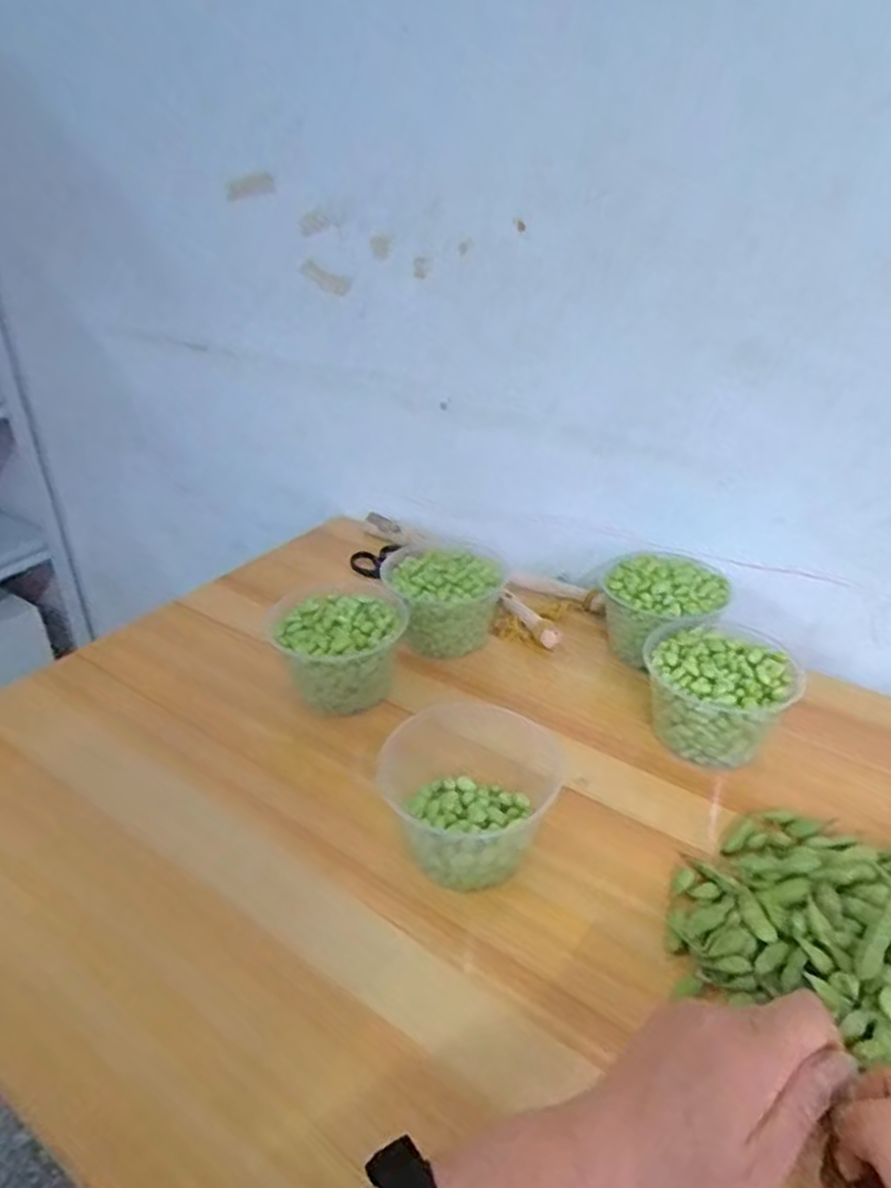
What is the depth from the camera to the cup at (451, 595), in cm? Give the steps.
Edge pixels: (380, 577), (506, 577)
Actual size across the line of sight ≈ 11.5 cm
Size in pixels = 506 - 380 = 126 px
Focal length ≈ 750 px
Distance = focal length · actual size / size in pixels = 750 · 11.5 / 126 = 68.5 cm
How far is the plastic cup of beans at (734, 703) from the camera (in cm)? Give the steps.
Edge pixels: (649, 688), (805, 688)
Actual size across the line of sight ≈ 12.0 cm
Size in pixels = 805 - 649 = 156 px
Distance = focal length · actual size / size in pixels = 750 · 12.0 / 156 = 57.7 cm
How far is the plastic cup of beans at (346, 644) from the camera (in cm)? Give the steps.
Edge pixels: (268, 627), (406, 627)
Actual size across the line of sight ≈ 11.5 cm
Size in pixels = 406 - 268 = 138 px
Distance = focal length · actual size / size in pixels = 750 · 11.5 / 138 = 62.5 cm
